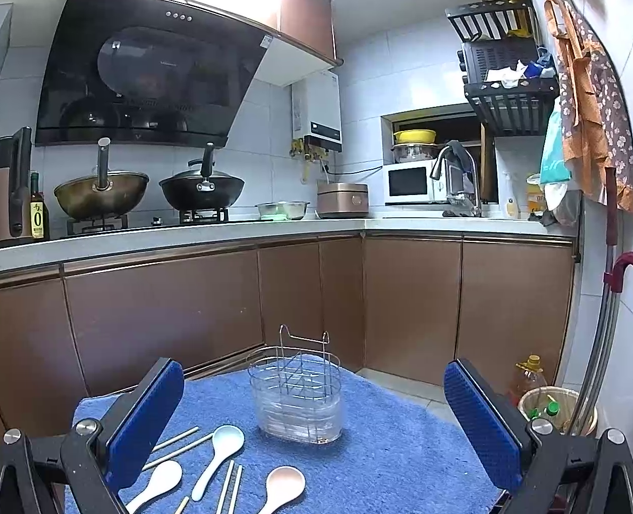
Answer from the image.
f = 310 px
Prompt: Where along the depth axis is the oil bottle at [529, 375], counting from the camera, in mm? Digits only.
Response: 809

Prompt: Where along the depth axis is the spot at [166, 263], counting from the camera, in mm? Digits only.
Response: 701

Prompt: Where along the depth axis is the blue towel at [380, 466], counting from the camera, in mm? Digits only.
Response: 360

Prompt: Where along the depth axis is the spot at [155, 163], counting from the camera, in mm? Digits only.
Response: 1169

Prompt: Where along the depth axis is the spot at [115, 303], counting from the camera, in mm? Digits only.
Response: 596

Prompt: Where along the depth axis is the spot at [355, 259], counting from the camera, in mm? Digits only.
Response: 1336

